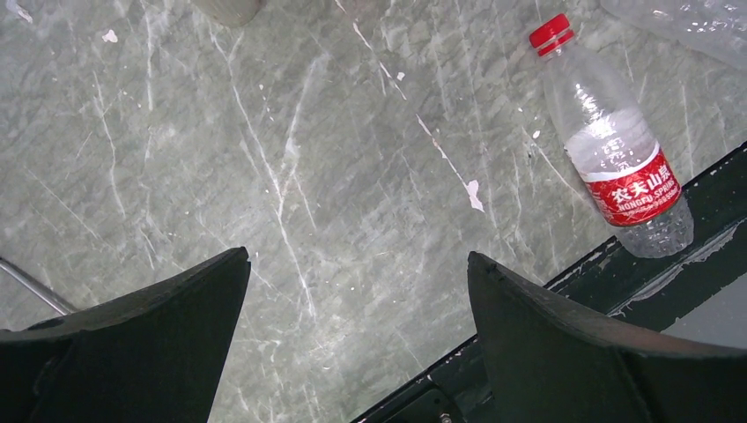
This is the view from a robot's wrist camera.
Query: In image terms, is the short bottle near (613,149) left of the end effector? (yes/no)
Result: no
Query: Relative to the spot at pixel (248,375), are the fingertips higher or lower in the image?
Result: higher
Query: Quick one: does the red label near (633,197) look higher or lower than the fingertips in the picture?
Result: higher
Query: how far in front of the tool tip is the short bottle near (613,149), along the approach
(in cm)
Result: 16.6 cm
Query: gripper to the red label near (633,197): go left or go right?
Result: right
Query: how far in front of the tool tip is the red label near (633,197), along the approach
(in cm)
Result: 13.7 cm
